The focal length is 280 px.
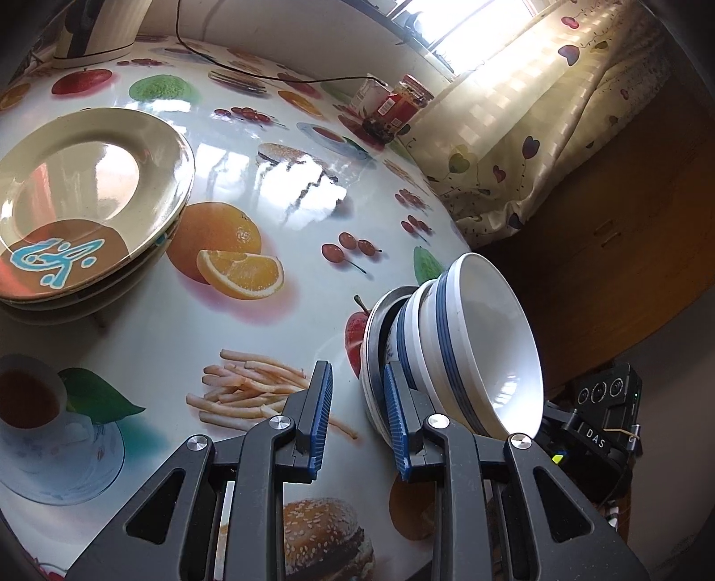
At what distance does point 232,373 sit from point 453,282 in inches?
4.49

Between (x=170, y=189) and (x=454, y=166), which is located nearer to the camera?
(x=170, y=189)

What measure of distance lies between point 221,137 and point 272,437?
24.3cm

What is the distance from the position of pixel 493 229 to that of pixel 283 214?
0.61 m

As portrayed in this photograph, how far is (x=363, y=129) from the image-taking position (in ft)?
1.41

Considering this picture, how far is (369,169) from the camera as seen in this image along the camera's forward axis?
0.34 meters

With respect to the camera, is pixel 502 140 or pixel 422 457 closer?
pixel 422 457

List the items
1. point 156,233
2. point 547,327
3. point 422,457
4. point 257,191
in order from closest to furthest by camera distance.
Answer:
point 422,457 → point 156,233 → point 257,191 → point 547,327

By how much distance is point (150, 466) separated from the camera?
7.5 centimetres

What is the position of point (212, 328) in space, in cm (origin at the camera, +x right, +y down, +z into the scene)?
(-7.3, 1.5, 12.6)

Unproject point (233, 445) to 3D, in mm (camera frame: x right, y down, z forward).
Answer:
(-38, 45, 70)

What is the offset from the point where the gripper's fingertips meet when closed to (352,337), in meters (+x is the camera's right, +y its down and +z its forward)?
(-0.002, -0.009, 0.051)

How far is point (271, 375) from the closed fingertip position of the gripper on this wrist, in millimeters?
44

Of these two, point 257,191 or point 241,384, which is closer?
point 241,384

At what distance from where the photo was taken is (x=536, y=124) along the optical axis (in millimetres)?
465

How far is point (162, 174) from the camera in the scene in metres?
0.11

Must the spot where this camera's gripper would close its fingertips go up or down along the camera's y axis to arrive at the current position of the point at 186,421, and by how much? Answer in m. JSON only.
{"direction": "down", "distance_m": 0.020}

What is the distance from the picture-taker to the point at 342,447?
5.41 inches

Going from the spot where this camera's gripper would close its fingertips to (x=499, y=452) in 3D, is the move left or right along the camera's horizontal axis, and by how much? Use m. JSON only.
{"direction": "right", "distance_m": 0.043}

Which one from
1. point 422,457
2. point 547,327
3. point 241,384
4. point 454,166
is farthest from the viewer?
point 547,327

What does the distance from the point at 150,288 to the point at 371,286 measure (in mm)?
159

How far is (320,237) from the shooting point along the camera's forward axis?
0.21 meters

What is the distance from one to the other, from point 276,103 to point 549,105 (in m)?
0.63

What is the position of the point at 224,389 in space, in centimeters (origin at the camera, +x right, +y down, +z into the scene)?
(-6.2, 4.3, 11.6)

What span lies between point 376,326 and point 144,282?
0.415 ft

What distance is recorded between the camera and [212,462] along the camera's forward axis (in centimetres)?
6.1

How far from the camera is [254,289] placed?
15.3cm
